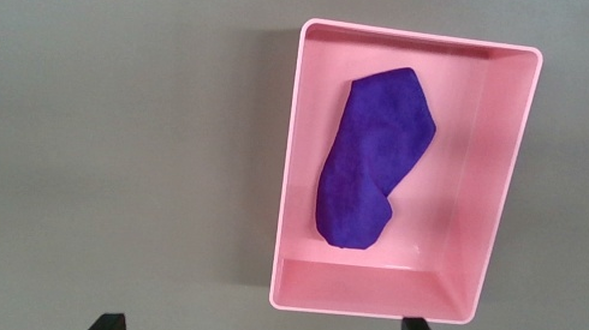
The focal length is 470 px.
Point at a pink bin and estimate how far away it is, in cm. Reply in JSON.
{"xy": [423, 269], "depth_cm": 63.3}
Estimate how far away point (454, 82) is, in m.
0.560
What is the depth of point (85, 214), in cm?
59.5
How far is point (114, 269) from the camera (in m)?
0.620
